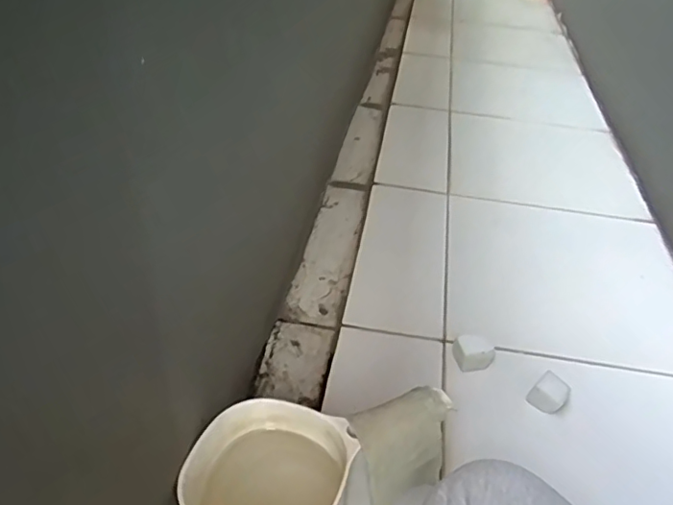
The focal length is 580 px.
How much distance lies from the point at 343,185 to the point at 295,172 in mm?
106

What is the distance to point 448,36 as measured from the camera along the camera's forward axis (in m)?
1.737

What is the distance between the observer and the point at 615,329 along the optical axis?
95.0 centimetres

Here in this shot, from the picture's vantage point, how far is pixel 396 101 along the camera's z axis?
142.2 centimetres

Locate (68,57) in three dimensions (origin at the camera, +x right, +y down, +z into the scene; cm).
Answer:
(-55.3, -40.4, 120.5)

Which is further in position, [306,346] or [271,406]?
[306,346]

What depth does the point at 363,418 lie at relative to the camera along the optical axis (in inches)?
21.75

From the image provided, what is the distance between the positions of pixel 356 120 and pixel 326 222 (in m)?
0.407

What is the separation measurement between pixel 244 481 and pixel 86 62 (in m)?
0.985

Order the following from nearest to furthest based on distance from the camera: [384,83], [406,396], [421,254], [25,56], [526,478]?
[526,478], [406,396], [421,254], [25,56], [384,83]

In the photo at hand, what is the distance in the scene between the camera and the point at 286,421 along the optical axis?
58.2 centimetres

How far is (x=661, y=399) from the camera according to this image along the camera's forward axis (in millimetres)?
745

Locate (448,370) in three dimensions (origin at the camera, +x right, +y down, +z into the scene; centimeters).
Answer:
(14.8, 15.5, 75.6)

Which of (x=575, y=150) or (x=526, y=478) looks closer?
(x=526, y=478)

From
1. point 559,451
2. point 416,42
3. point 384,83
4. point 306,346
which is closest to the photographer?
point 559,451

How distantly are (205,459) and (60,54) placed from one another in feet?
3.220

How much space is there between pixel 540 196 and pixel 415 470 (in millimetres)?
974

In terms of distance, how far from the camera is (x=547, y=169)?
53.19 inches

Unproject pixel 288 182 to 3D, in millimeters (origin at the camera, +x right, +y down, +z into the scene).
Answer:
(-95, -139, 1149)

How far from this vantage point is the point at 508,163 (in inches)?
56.29

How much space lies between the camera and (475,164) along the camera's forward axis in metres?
1.482
